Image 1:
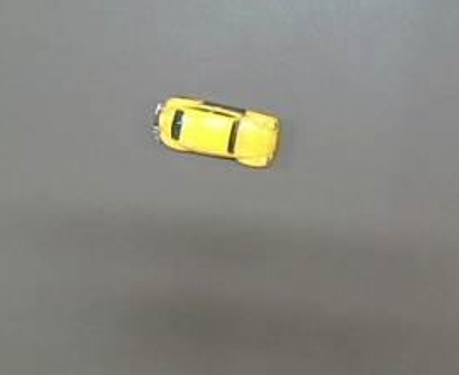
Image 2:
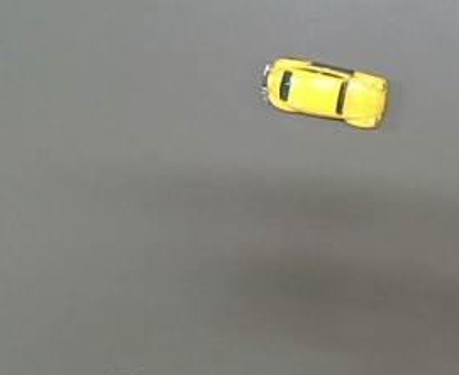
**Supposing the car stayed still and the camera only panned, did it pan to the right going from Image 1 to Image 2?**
no

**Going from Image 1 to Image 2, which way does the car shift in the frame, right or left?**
right

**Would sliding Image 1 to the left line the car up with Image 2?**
no

